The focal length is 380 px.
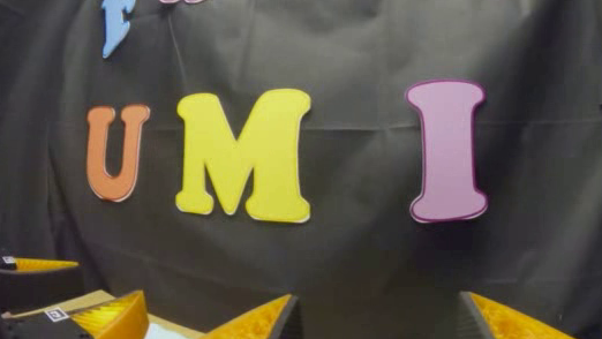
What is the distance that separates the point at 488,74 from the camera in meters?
0.673

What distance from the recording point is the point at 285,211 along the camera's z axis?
799mm

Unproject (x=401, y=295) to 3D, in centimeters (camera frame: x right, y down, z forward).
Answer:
(20.5, 30.5, 74.3)

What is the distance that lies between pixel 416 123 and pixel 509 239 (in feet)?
1.097

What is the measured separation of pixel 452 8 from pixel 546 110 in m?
0.319

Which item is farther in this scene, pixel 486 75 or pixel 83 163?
pixel 83 163

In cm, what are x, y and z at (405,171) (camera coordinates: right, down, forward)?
(20.3, 0.3, 72.0)

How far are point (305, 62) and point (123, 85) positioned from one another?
0.569 metres

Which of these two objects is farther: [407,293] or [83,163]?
[83,163]

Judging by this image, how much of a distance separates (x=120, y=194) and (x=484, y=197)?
0.924 metres

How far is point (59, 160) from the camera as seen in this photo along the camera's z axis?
1.107 meters

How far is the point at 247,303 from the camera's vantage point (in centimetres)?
84.7

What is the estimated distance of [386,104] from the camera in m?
0.735

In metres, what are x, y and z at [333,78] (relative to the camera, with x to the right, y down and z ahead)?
(0.065, -0.214, 0.766)

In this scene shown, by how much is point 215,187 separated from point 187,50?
1.307 feet

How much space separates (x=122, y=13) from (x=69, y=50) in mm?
289

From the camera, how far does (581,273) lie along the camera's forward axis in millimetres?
632

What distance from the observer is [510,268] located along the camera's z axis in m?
0.680

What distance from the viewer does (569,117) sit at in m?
0.644

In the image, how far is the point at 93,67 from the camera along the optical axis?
106.0cm
